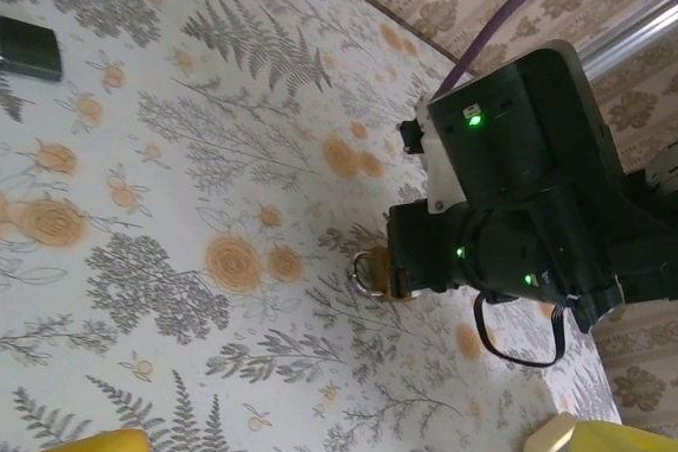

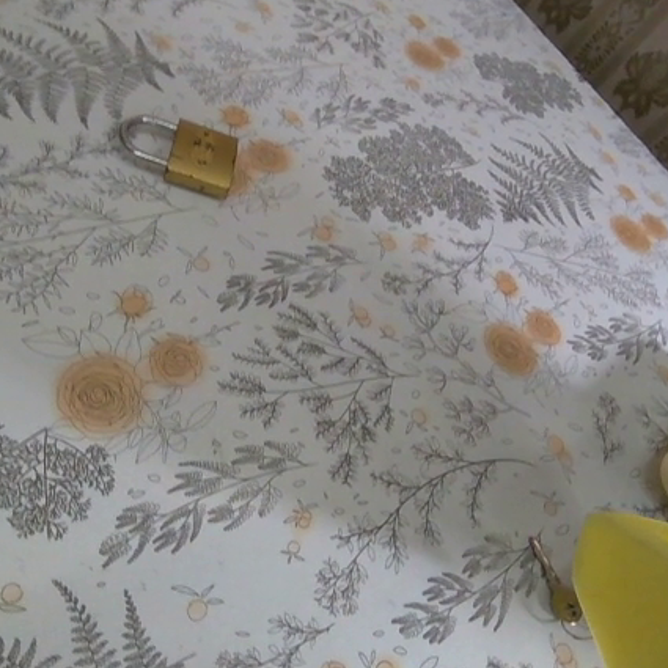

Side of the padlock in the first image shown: left.
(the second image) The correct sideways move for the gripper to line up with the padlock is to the left.
